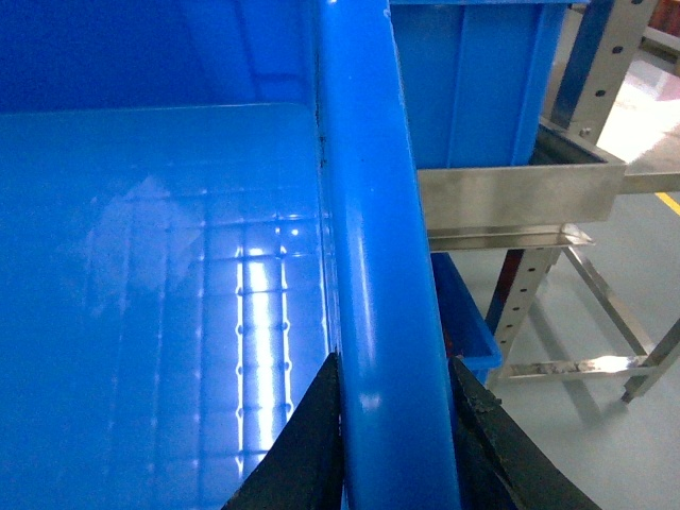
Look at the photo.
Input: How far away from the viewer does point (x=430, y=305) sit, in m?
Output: Roughly 0.075m from the viewpoint.
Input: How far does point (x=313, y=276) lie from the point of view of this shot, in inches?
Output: 9.6in from the camera.
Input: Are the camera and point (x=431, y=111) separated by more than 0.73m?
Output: no
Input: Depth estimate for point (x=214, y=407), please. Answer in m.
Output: I'd estimate 0.215m.
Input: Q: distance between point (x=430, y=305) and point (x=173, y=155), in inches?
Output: About 9.4in apart.
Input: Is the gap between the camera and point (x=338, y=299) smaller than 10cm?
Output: yes
